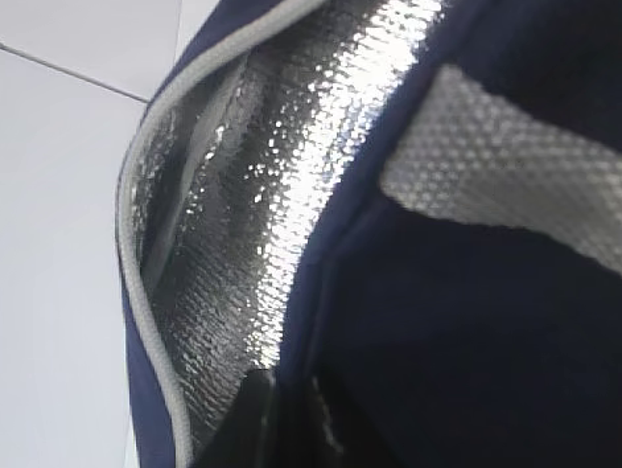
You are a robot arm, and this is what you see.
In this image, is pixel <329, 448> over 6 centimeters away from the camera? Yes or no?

Yes

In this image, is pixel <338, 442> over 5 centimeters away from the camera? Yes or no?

Yes

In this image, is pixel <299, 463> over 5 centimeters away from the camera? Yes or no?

Yes

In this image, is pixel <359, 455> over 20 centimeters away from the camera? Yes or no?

No

